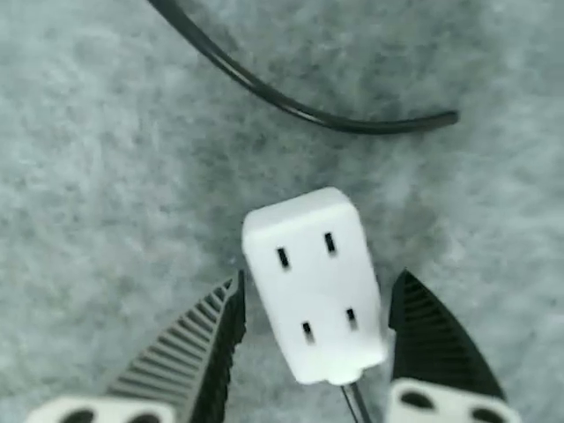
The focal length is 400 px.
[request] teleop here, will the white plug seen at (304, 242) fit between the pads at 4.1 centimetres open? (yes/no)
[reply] Yes
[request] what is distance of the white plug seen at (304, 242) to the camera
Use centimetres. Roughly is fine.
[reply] It's roughly 10 centimetres from the lens.
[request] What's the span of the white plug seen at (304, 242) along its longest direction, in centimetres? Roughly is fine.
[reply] Maybe 5 centimetres.
